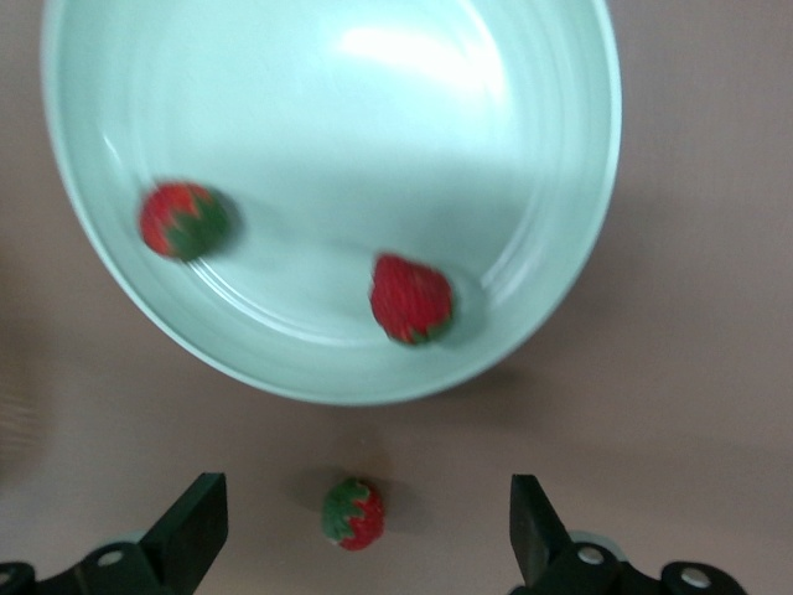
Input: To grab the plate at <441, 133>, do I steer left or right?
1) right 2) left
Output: 1
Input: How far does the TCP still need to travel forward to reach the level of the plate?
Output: 0.024 meters.
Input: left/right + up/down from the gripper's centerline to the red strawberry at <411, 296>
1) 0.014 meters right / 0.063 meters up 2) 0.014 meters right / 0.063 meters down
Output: 1
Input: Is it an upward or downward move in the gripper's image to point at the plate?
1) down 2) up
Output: 2
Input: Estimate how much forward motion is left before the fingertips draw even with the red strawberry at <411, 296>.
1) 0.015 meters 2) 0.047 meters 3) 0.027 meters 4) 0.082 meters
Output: 1
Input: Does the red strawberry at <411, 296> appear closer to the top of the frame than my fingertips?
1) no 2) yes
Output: 2
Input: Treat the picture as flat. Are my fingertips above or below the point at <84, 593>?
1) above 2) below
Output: 1
